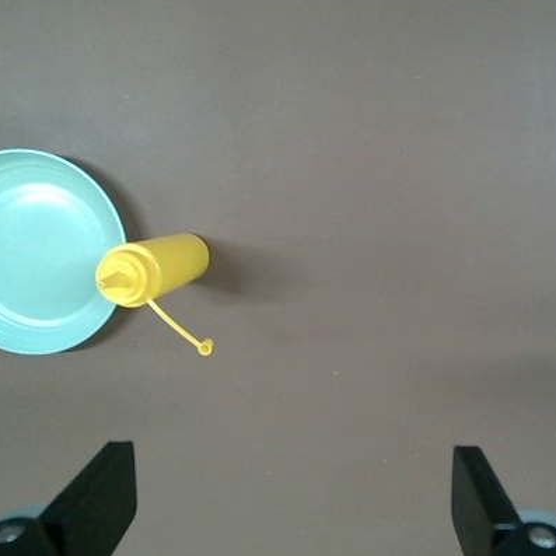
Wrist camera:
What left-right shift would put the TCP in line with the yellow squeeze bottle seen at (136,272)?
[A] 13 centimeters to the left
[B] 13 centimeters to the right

A

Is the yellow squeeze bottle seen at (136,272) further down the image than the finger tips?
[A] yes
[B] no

B

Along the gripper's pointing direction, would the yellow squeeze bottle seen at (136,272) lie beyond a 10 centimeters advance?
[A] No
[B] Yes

B

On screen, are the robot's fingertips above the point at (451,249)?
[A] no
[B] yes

A

